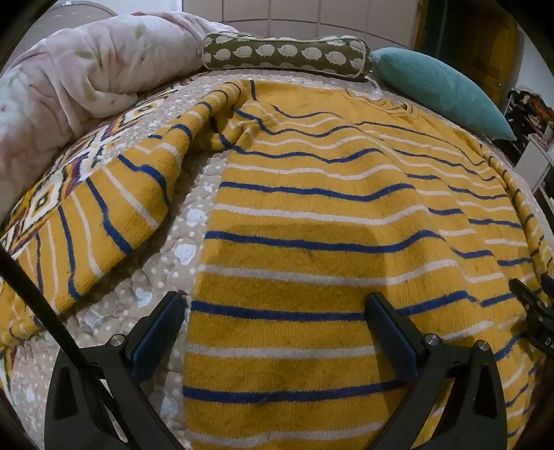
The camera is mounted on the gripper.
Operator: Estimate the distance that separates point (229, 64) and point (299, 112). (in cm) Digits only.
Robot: 35
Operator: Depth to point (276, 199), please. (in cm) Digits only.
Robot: 13
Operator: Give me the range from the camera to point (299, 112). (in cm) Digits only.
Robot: 22
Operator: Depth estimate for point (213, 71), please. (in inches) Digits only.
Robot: 16
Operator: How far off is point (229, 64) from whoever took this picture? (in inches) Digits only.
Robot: 16
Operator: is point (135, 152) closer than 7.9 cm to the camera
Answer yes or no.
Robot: No.
